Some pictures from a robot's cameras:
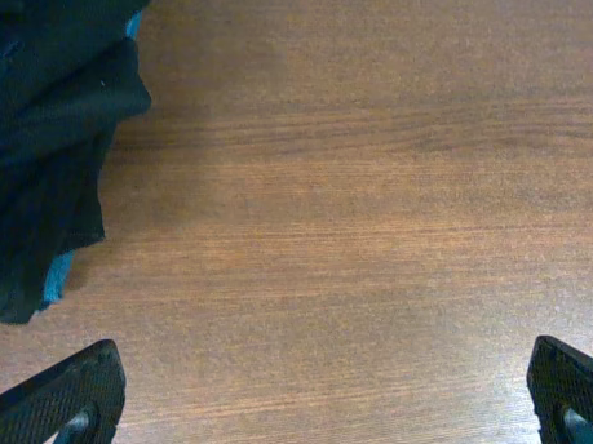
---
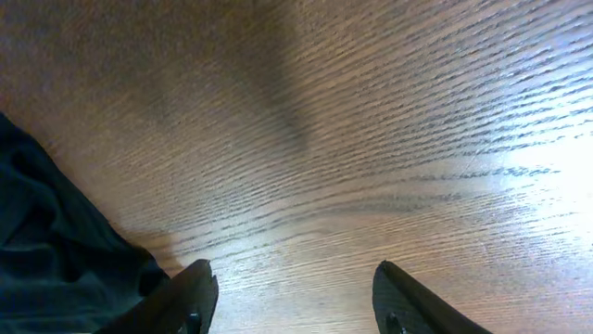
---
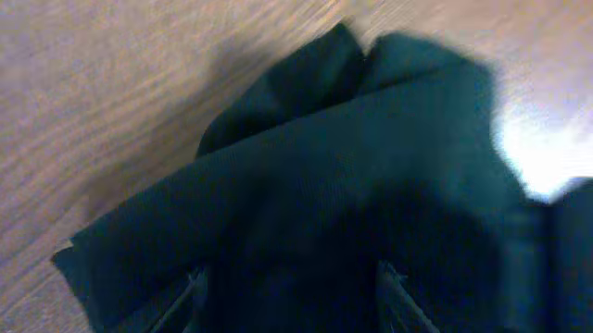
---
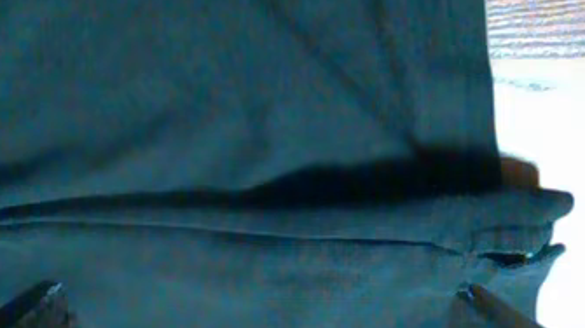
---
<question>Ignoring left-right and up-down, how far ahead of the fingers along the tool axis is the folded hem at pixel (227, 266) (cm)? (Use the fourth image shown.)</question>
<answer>Around 12 centimetres</answer>
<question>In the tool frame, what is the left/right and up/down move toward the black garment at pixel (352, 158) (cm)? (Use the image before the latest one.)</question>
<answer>Right 2 centimetres, up 2 centimetres</answer>
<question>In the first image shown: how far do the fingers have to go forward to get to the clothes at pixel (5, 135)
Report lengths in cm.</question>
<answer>Around 11 centimetres</answer>
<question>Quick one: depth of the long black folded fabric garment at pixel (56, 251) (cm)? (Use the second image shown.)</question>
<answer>Around 18 centimetres</answer>
